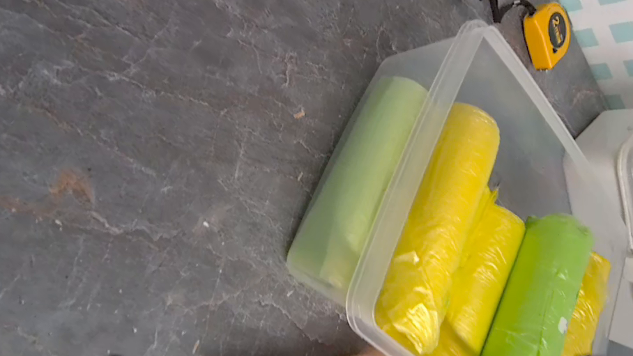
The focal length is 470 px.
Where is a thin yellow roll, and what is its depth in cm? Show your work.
Position in the image: (452, 194)
Edge pixels: (399, 343), (481, 110)
Apparent span = √((481 - 399)² + (343 - 110)²) = 247 px
Actual span ≈ 13.7 cm
Depth = focal length × actual span / apparent span = 470 × 13.7 / 247 = 26.1 cm
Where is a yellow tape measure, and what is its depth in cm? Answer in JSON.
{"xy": [544, 20], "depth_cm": 47.9}
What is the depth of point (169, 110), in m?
0.26
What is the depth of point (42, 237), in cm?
22.3
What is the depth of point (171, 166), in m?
0.26
